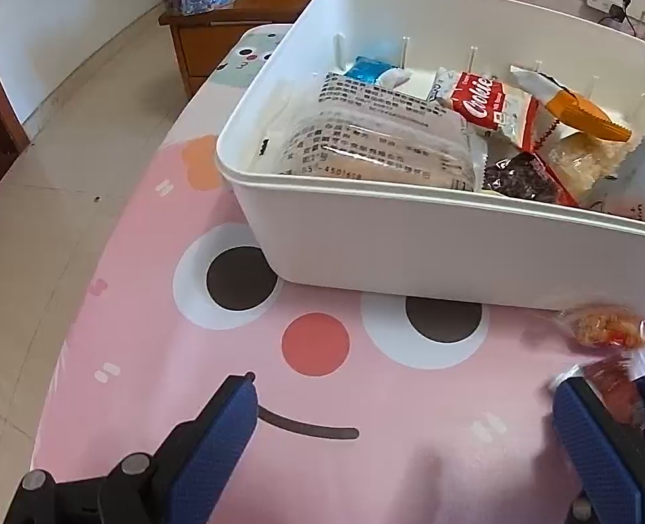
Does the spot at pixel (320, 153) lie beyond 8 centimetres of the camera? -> yes
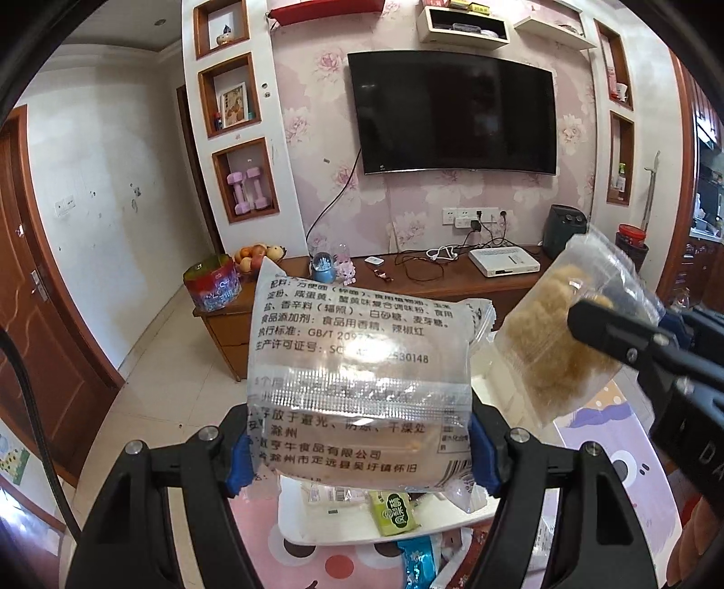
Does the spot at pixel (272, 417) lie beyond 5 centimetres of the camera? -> yes
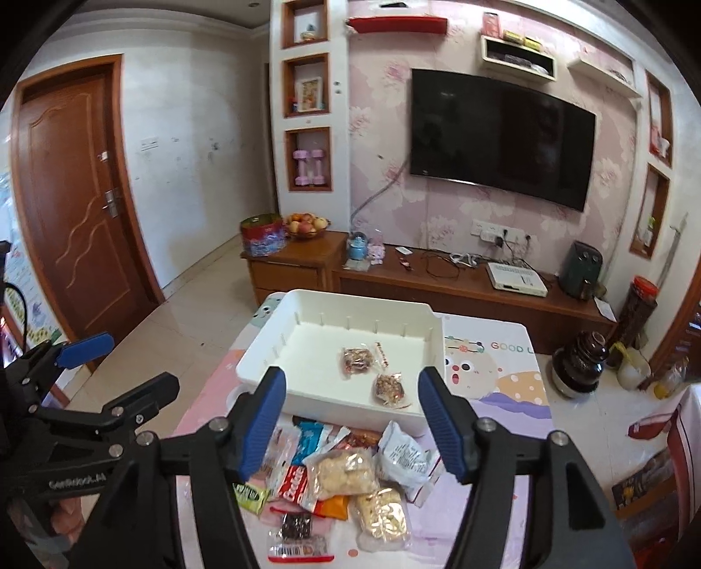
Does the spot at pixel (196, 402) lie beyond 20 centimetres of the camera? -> yes
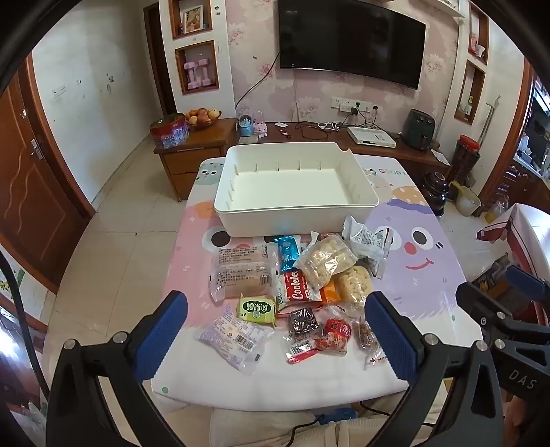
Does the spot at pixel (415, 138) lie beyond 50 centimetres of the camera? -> yes
